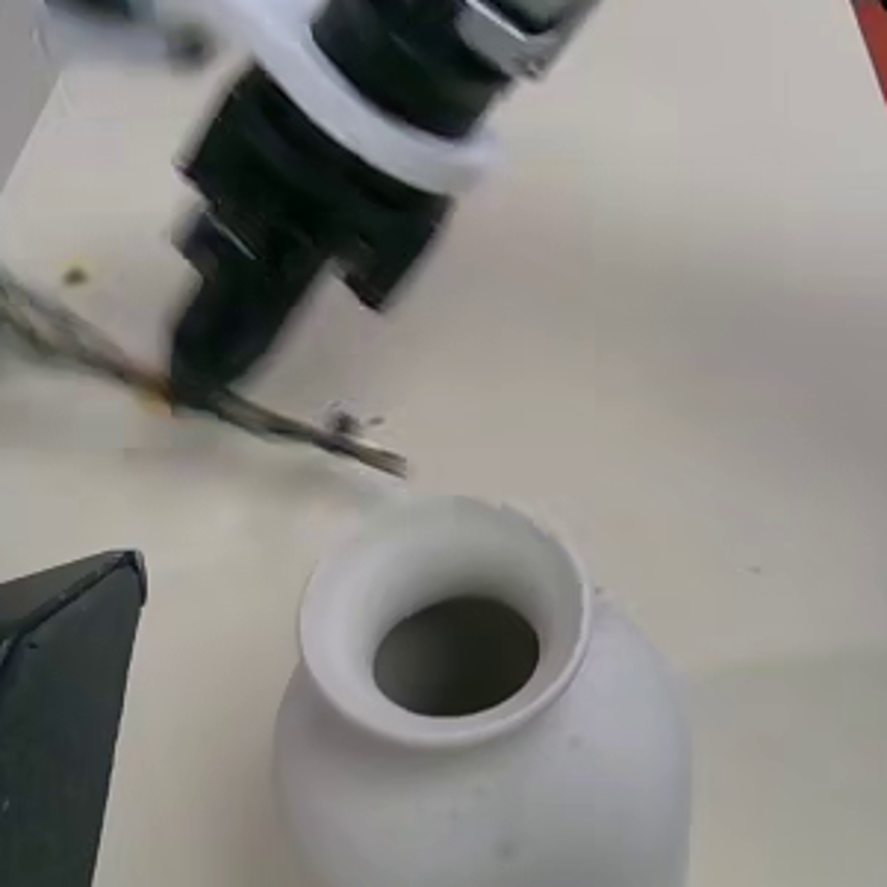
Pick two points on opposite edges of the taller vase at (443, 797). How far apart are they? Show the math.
True size ≈ 7.1 cm
Edges: (281, 797), (688, 797)
Size in pixels = 688 - 281 = 407 px
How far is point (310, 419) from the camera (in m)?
0.39
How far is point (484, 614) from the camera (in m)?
0.20
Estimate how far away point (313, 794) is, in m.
0.19
